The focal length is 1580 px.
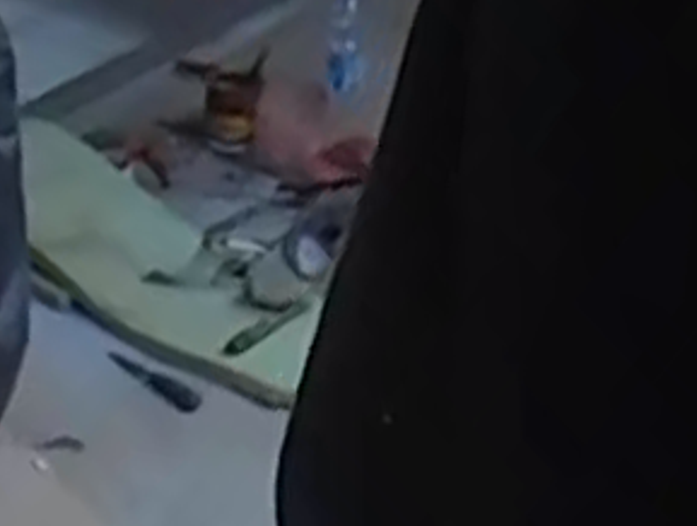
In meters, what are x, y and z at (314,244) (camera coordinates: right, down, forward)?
(-0.050, -0.026, 2.311)

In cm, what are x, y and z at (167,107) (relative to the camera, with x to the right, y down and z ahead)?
(-32.4, -27.9, 282.9)

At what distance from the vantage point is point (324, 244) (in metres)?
2.318

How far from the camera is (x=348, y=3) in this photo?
2.814m

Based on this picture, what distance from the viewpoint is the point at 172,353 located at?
2170 mm

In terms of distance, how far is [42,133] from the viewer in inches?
99.34

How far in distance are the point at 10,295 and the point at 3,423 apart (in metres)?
0.227

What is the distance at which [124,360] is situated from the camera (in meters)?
2.139

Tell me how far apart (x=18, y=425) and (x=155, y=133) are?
36.17 inches

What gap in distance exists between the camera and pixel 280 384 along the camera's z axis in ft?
7.096

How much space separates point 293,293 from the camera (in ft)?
7.377

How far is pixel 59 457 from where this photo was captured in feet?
6.350

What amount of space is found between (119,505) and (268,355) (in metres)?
0.344

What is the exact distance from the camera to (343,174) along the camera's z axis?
8.370 ft

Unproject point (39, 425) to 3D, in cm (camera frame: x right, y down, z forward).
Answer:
(-39.2, 20.6, 197.1)
